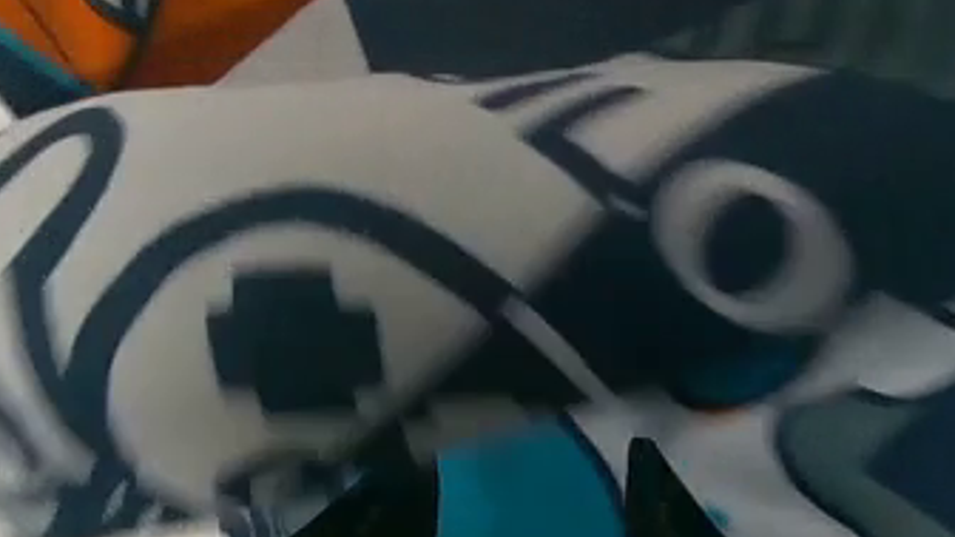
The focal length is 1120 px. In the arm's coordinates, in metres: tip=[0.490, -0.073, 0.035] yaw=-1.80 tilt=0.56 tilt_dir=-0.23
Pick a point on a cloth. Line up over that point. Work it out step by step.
Cloth: at (893, 80)
Spot straight below the gripper: (523, 453)
Error right in the picture ~ 0.044 m
Error up in the picture ~ 0.050 m
Picture right, in the arm's axes = (cos(yaw), sin(yaw)) = (cos(-1.80), sin(-1.80)) = (-0.227, -0.974)
Picture up, in the arm's axes = (-sin(yaw), cos(yaw)) = (0.974, -0.227)
Move = error right * picture right + error up * picture up = 0.044 * (-0.227, -0.974) + 0.050 * (0.974, -0.227) = (0.039, -0.054) m
Goal = tip + move = (0.490, -0.073) + (0.039, -0.054) = (0.529, -0.127) m
Length of the move = sqrt(0.039**2 + (-0.054)**2) = 0.067 m
Lined up already (within 0.02 m)? 0.067 >= 0.02, so no
